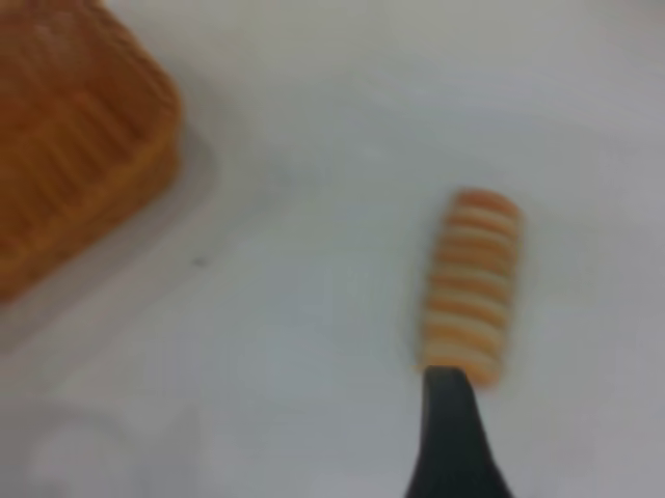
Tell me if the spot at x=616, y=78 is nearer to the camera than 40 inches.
yes
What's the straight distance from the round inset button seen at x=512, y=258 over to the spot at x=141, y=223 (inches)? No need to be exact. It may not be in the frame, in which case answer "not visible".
not visible
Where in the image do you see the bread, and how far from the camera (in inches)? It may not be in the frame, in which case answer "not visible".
x=471, y=285, 17 inches
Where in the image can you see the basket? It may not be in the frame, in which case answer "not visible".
x=74, y=135
